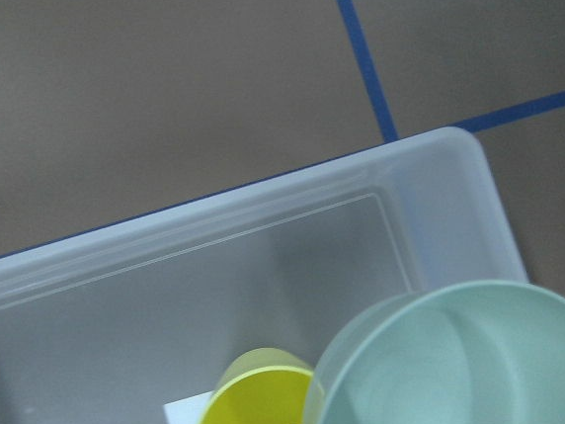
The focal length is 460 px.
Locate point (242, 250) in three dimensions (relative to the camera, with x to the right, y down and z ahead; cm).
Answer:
(-2.5, 2.4, 28.9)

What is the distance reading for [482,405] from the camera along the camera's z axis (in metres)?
0.21

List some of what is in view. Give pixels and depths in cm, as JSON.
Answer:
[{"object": "bowl", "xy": [452, 376], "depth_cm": 21.5}, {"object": "box", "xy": [255, 217], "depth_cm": 29.0}]

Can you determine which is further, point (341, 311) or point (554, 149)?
point (554, 149)

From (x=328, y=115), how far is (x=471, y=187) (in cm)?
10.9

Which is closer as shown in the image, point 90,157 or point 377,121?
point 90,157

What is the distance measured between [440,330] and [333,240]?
0.324 feet

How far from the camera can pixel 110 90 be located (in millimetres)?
288

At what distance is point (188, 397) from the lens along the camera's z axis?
0.28m

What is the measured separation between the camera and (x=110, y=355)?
0.906 ft

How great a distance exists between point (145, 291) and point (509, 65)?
283mm

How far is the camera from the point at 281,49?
301 mm

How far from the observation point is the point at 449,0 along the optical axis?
0.32 metres

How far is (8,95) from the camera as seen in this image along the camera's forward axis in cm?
28.1

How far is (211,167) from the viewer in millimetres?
291

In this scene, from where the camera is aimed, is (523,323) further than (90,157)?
No

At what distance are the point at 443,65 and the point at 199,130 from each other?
17.0 cm

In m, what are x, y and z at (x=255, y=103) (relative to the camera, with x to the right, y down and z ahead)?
(-0.018, -0.070, 0.296)
